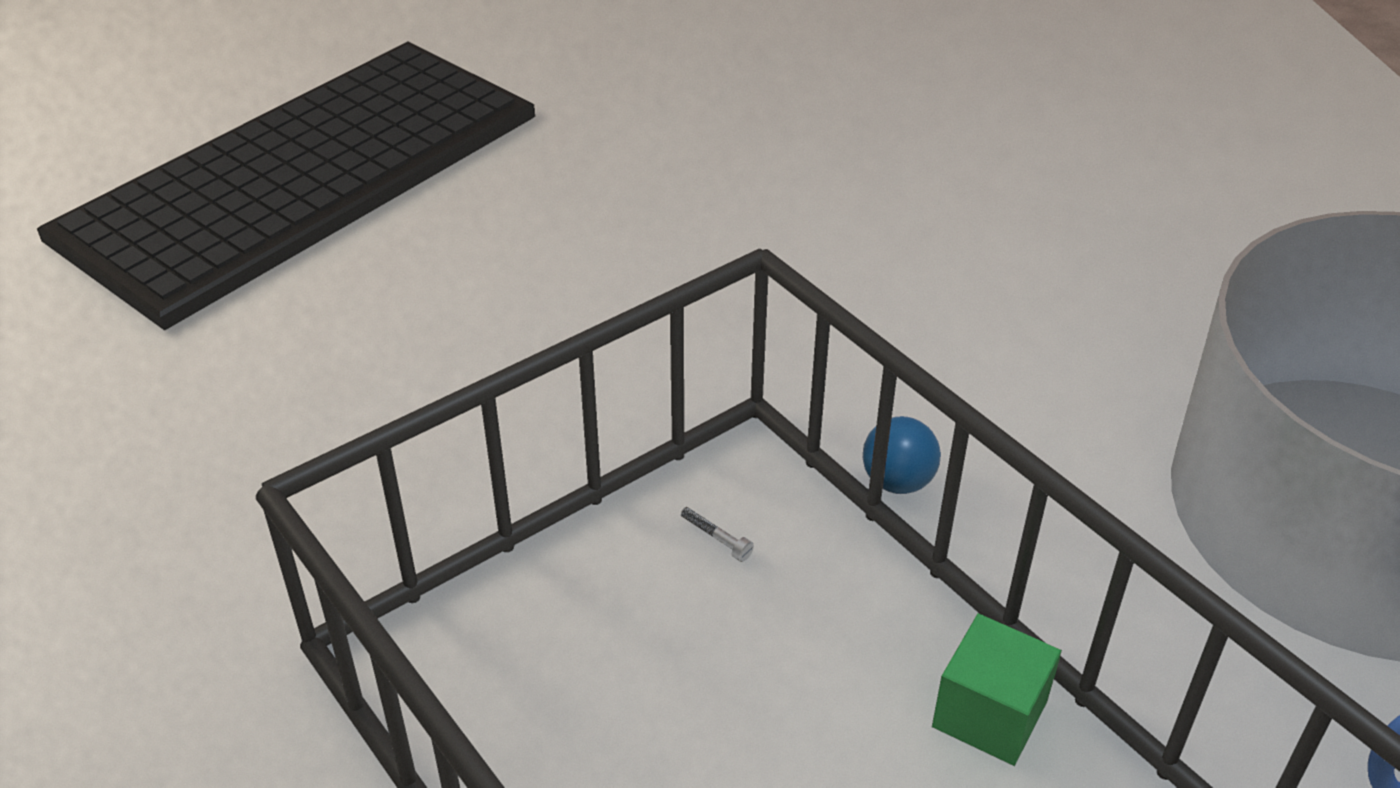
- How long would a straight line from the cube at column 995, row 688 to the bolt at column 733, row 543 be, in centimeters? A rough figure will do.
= 16
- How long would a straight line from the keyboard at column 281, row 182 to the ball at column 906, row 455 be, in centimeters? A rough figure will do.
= 45
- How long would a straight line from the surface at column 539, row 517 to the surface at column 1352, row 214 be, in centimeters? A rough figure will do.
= 44
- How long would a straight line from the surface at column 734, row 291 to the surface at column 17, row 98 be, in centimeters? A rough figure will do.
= 55
